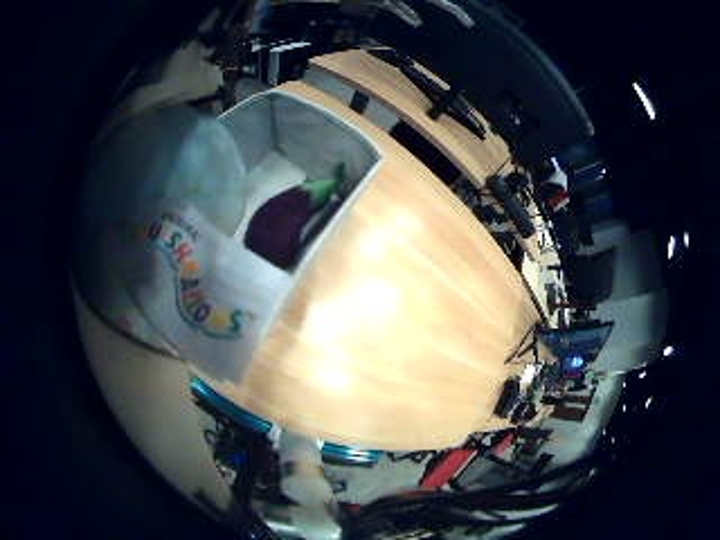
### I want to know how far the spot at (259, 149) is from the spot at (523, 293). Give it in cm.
114.4cm

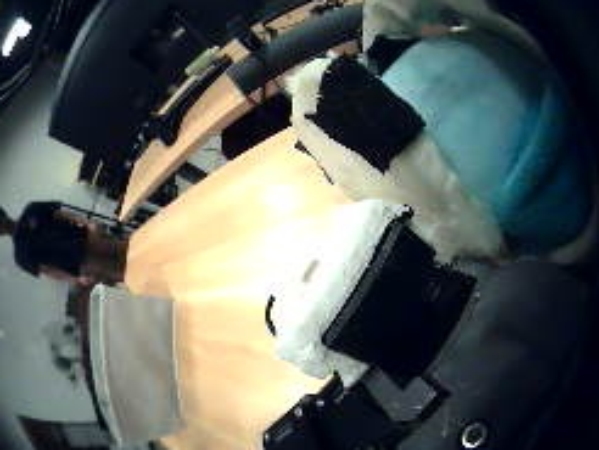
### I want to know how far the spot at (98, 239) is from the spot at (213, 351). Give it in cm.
148.2cm

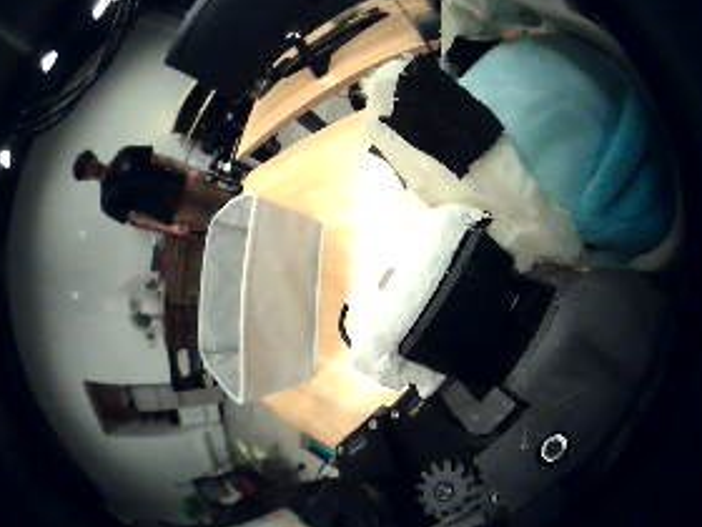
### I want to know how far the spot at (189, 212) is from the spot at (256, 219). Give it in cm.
133.9cm

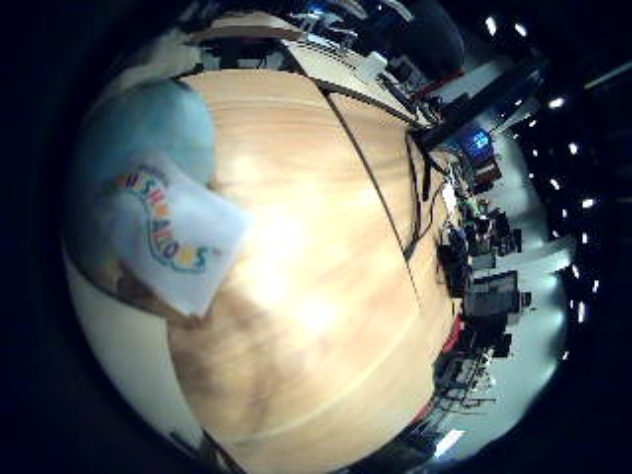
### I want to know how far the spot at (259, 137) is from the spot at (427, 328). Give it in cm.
45.8cm

